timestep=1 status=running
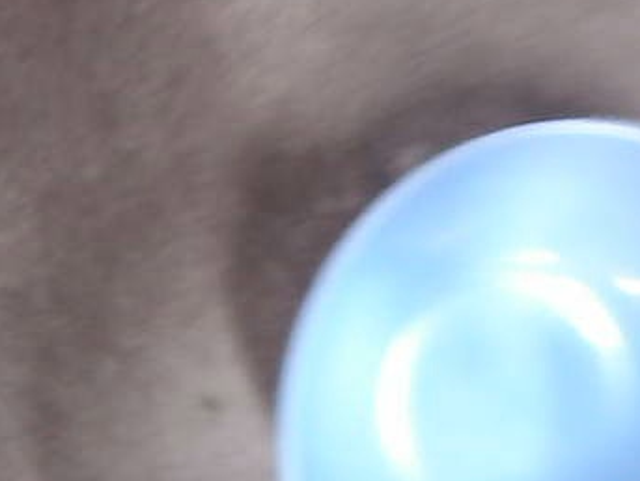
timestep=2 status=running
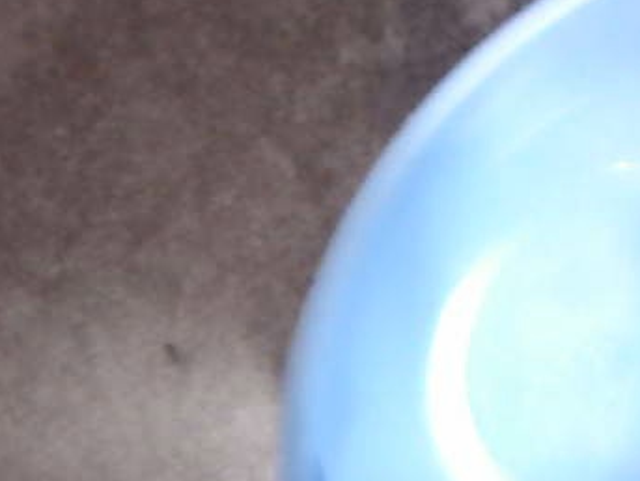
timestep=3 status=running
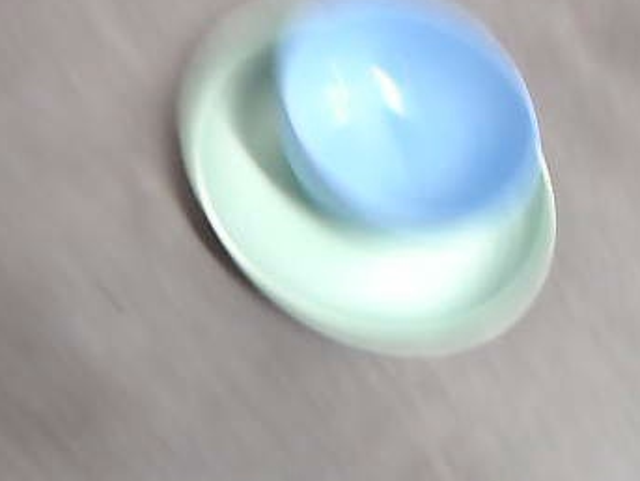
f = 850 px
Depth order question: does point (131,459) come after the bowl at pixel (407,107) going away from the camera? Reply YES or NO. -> NO
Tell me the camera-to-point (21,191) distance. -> Approximately 15.2 inches.
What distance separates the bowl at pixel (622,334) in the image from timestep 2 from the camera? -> Roughly 6.0 inches.
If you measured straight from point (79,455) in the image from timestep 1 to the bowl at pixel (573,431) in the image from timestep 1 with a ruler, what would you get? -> Close to 5.1 inches.
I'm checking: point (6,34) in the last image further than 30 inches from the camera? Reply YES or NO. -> NO
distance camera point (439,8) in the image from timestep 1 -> I'd say 9.4 inches.
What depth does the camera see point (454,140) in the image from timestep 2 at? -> It's 4.9 inches away.
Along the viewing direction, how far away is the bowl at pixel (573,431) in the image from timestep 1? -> Its depth is about 8.8 inches.
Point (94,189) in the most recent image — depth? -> About 15.7 inches from the camera.
